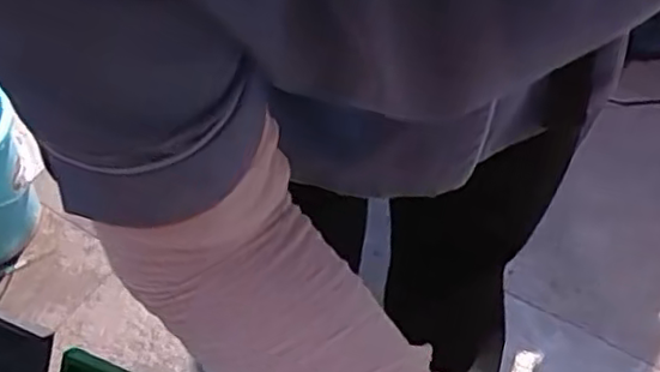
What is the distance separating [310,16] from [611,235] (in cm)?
115.1

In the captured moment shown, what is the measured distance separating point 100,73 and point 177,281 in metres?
0.105

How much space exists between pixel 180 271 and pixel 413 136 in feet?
0.787

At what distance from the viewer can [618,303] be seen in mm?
1230

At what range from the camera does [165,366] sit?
1.226m

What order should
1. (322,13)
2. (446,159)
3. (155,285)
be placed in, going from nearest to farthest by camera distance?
(322,13), (155,285), (446,159)

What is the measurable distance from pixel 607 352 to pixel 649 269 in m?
0.177

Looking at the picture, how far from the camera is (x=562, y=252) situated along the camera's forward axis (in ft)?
4.065

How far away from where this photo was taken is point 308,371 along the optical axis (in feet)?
1.071

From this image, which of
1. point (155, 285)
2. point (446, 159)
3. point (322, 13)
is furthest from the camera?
point (446, 159)

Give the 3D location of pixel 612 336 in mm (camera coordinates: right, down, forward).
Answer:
(451, 241, 1203)

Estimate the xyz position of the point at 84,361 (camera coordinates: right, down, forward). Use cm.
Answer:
(-25.0, 17.8, 74.6)

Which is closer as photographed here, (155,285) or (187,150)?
(187,150)

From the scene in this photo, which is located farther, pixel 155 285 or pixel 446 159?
pixel 446 159

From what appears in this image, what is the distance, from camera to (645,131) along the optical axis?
142.4 centimetres

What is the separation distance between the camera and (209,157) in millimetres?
284

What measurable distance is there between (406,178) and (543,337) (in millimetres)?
785

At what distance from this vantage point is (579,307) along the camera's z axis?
1.198 metres

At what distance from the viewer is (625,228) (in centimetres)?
131.7

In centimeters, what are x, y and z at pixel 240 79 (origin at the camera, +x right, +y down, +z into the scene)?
(-3.4, -4.0, 27.9)

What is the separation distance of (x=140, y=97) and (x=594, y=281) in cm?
109.9

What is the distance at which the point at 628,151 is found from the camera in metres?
1.393

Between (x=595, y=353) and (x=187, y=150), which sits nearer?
(x=187, y=150)
